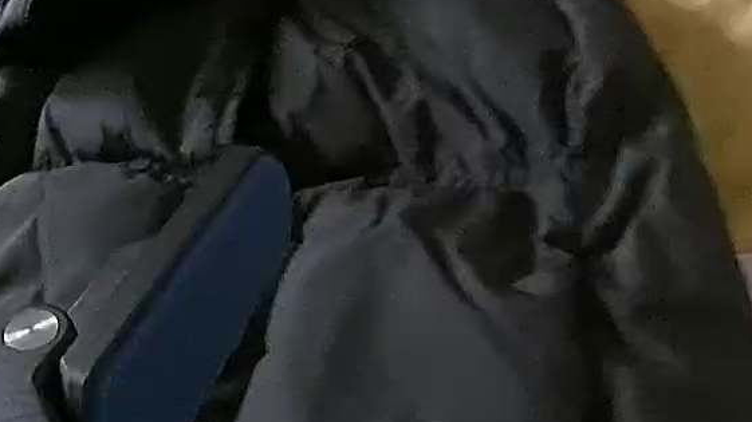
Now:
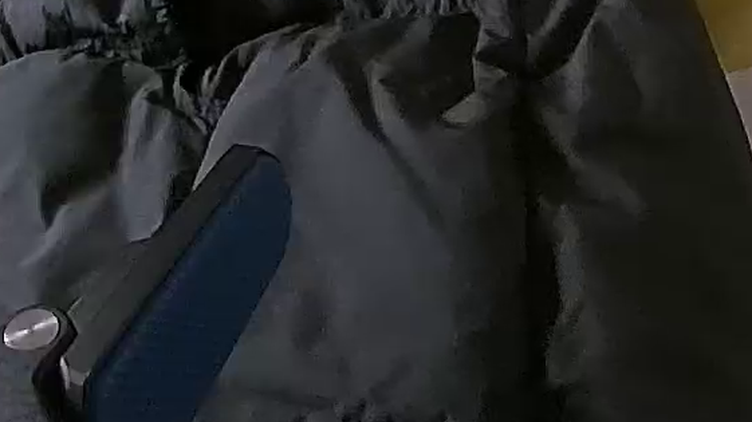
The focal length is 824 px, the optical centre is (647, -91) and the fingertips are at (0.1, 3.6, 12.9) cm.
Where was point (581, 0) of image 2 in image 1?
[628, 197]
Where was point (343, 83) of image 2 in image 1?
[424, 248]
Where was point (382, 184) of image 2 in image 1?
[469, 339]
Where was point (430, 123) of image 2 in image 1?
[507, 292]
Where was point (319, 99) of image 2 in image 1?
[401, 259]
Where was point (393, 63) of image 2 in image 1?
[465, 234]
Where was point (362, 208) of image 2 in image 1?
[450, 355]
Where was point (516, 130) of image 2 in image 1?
[579, 303]
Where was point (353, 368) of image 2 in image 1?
out of view
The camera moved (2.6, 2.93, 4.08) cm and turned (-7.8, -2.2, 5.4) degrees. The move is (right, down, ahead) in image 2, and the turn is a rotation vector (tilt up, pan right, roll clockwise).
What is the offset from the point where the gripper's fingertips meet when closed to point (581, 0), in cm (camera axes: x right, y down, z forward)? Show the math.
In image 1: (628, 197)
Lens distortion: small
Without the rotation = (628, 197) rotated by (7.8, 2.2, -5.4) degrees = (681, 75)
Disparity in x = 681 - 581 = 100 px
Pixels from centre = 681 - 647 = 34 px
Depth = (focal length · move right - pixels from centre · move ahead) / disparity = (824 · 2.6 - 34 · 4.08) / 100 = (2142.4 - 138.72) / 100 = 2003.68 / 100 = 20.0 cm
Right of the camera = (x - centre x) · depth / focal length = (581 - 647) · 20.0 / 824 = -1.6 cm
Down from the camera = (y - centre y) · depth / focal length = (0 - (-91)) · 20.0 / 824 = 2.2 cm
Offset = (right, down, depth) - fingertips = (-1.6, 2.2, 20.0) - (0.1, 3.6, 12.9) = (-1.7, -1.4, 7.1) cm
Between the fingers? no
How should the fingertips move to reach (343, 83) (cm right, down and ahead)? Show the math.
In image 1: (424, 248)
Lens distortion: noticeable, but triangulation still works here
Without the rotation = (424, 248) rotated by (7.8, 2.2, -5.4) degrees = (493, 138)
Disparity in x = 493 - 343 = 150 px
Pixels from centre = 493 - 647 = -154 px
Depth = (focal length · move right - pixels from centre · move ahead) / disparity = (824 · 2.6 - (-154) · 4.08) / 150 = (2142.4 - (-628.32)) / 150 = 2770.72 / 150 = 18.5 cm
Right of the camera ≈ -7.3 cm
Down from the camera ≈ 4.2 cm
Offset = (right, down, depth) - fingertips = (-7.3, 4.2, 18.5) - (0.1, 3.6, 12.9) = (-7.4, 0.6, 5.6) cm
Between the fingers? no
